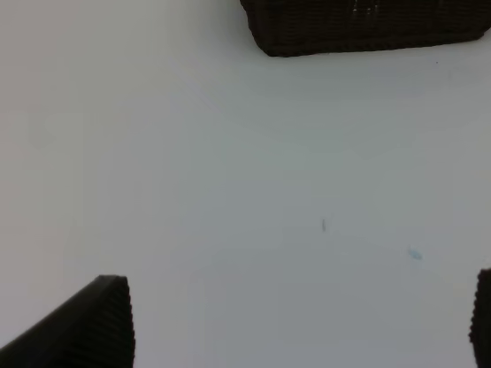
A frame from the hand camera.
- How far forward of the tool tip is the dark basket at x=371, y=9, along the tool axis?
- 25.5 cm
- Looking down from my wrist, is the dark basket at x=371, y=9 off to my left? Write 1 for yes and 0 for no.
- 0
